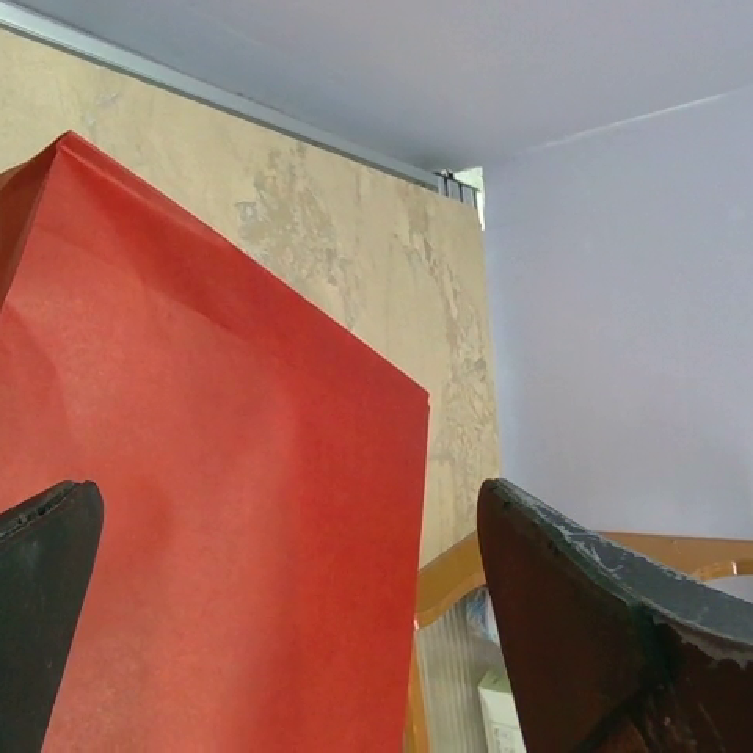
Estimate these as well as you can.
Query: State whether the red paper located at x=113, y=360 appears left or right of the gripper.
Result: left
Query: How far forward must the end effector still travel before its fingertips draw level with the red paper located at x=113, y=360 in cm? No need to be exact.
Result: 7 centimetres
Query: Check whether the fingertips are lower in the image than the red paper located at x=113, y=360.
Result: yes
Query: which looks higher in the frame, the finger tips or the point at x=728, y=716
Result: the finger tips
